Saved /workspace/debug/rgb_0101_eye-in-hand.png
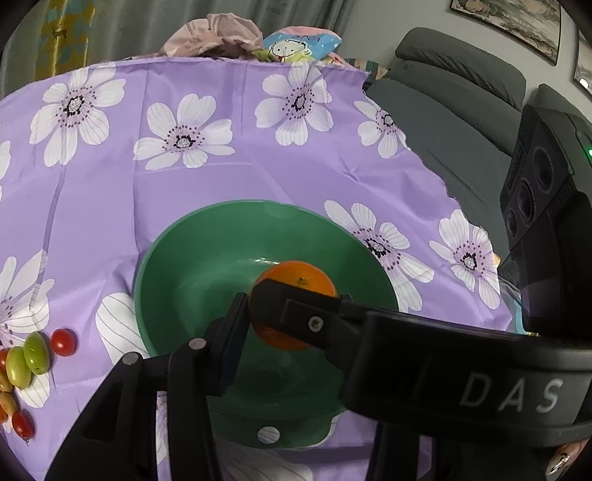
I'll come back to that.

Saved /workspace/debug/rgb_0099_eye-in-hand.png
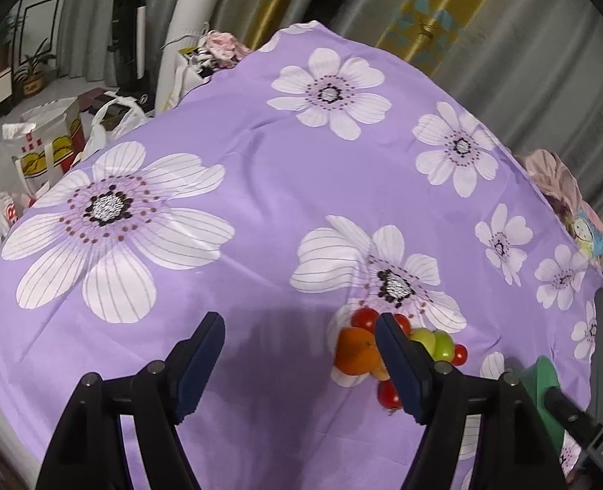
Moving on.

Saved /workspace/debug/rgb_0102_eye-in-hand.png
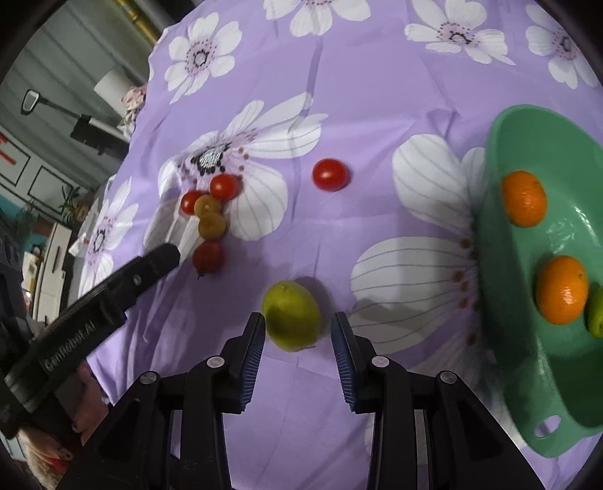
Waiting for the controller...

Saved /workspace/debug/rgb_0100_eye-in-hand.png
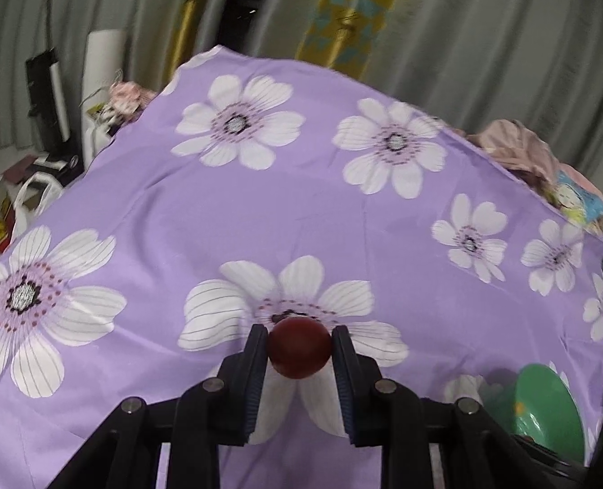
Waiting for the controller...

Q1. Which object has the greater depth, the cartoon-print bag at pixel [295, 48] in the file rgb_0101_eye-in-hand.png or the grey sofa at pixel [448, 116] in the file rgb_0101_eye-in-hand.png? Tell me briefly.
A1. the grey sofa

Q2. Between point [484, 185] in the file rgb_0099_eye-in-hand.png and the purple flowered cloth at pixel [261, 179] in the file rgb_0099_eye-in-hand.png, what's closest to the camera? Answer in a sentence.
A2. That's the purple flowered cloth at pixel [261, 179] in the file rgb_0099_eye-in-hand.png.

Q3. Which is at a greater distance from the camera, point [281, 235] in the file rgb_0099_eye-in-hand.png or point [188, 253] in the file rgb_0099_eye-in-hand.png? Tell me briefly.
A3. Looks like point [281, 235] in the file rgb_0099_eye-in-hand.png.

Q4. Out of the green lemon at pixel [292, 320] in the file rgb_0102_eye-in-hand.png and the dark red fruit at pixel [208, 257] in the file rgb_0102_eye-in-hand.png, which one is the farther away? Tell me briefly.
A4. The dark red fruit, by depth.

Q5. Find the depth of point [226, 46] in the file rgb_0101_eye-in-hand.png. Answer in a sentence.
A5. It's about 15.4 inches away.

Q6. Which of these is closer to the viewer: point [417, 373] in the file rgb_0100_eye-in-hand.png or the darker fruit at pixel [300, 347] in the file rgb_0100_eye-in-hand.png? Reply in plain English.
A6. Should be the darker fruit at pixel [300, 347] in the file rgb_0100_eye-in-hand.png.

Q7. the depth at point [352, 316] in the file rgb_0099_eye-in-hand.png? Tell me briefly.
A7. Around 9.0 inches.

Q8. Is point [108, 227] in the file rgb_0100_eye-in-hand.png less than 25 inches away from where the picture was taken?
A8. Yep

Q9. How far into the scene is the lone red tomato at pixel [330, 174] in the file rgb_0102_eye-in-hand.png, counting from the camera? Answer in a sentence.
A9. It's roughly 6.7 inches from the lens.

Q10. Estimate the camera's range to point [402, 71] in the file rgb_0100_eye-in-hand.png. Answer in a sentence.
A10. Its depth is about 31.4 inches.

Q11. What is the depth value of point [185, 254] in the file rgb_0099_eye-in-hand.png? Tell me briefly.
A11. Around 8.1 inches.

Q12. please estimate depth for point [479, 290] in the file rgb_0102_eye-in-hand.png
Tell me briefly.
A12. Roughly 3.6 inches from the viewpoint.

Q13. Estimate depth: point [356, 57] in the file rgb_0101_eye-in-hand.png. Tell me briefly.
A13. Approximately 38.5 inches.

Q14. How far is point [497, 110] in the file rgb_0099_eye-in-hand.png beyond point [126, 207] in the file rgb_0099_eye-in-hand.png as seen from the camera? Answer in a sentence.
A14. It's 18.9 inches farther away.

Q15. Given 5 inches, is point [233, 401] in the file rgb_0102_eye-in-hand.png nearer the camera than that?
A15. Yep

